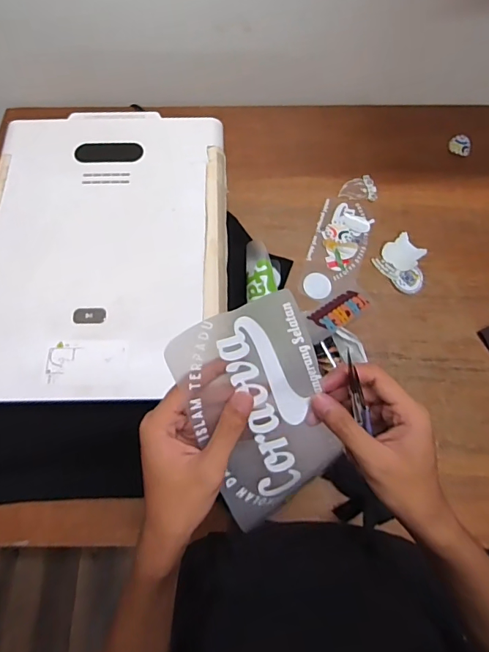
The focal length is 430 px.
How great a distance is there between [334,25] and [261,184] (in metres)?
0.374

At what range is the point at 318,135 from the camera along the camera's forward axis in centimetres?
95.9

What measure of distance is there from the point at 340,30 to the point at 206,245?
1.959 feet

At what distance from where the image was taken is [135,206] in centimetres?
69.5

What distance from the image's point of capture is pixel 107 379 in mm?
631

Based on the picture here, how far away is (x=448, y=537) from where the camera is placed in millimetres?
369

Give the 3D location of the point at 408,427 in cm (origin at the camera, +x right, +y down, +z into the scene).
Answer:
(12.1, 6.9, 35.1)

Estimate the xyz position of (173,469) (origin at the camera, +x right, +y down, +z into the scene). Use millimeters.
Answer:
(-53, 98, 337)

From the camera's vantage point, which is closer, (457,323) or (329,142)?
(457,323)

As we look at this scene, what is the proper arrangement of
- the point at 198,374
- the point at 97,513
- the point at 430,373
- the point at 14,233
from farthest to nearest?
the point at 430,373 → the point at 97,513 → the point at 14,233 → the point at 198,374

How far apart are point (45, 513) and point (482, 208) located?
1.020 meters

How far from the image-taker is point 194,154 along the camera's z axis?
0.726 metres

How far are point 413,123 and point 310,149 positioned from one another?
0.865 feet

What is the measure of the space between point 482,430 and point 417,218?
0.410 m

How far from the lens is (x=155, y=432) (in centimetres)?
33.6

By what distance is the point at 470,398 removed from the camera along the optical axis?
826mm

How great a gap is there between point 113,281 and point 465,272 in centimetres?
68.6

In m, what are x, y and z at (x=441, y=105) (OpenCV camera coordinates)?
(0.478, -0.544, 0.996)

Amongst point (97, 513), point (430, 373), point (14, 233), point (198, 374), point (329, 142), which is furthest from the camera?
point (329, 142)

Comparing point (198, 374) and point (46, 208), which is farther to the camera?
point (46, 208)

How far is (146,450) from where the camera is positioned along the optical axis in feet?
1.118

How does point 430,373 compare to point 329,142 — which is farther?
point 329,142

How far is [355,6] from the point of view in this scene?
0.798 meters
